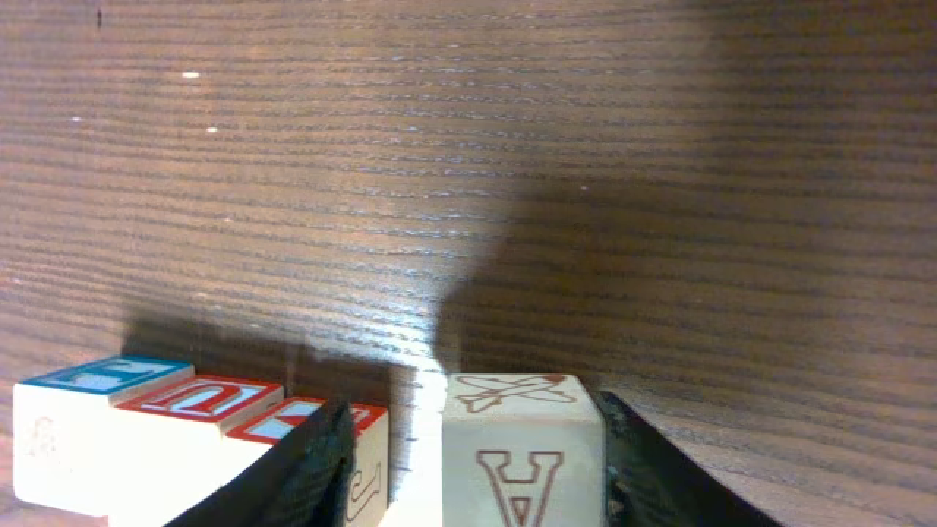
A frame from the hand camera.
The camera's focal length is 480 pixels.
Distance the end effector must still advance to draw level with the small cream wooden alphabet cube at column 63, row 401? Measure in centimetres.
Approx. 1.8 centimetres.
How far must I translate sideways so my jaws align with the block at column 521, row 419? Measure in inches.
From here, 0.4 inches right.
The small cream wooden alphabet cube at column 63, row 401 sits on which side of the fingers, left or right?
Pretty sure it's left.
